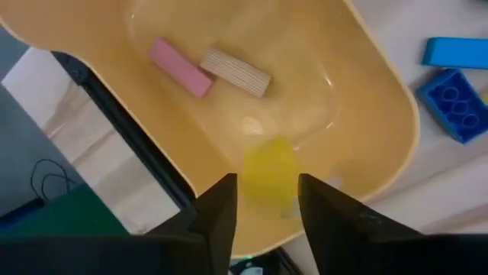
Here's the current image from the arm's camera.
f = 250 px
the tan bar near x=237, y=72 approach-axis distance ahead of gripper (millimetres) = 169
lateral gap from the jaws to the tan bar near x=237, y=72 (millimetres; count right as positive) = -20
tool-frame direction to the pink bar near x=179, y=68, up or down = up
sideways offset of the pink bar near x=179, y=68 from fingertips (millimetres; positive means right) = -83
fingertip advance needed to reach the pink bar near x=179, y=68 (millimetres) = 181
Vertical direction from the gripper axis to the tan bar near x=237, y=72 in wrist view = up
